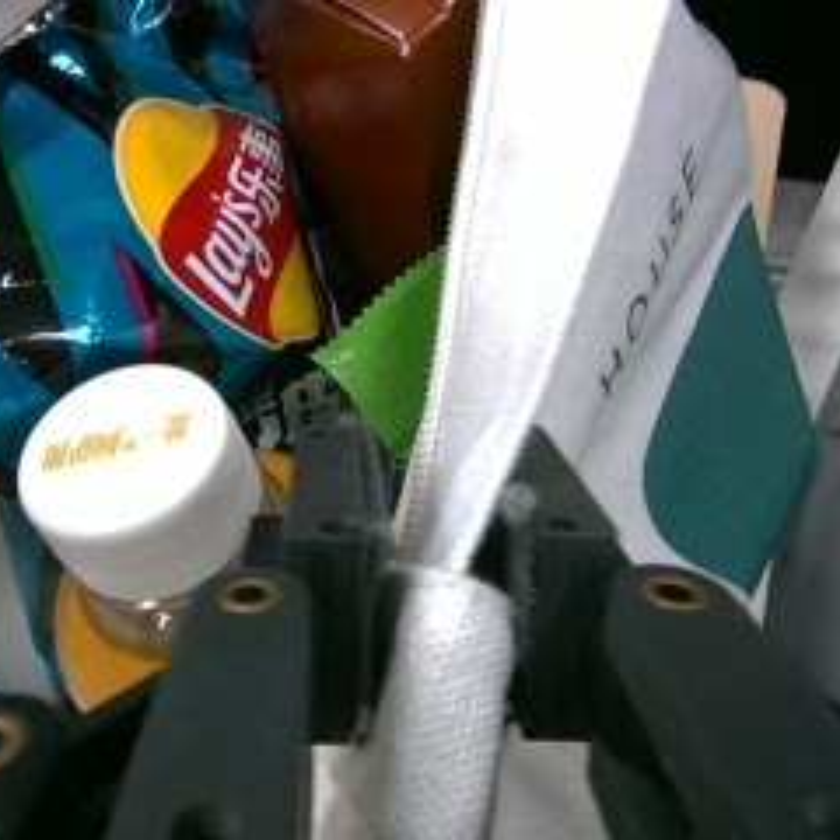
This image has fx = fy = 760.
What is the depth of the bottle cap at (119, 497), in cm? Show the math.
Actual size ≈ 2.8 cm
Edge pixels: (50, 544), (236, 420)
Size in the image = √((236 - 50)² + (544 - 420)²) = 224 px
Depth = focal length · actual size / size in the image = 760 · 2.8 / 224 = 9.5 cm
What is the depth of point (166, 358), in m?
0.135
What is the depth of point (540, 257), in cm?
8.7
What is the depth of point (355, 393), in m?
0.126
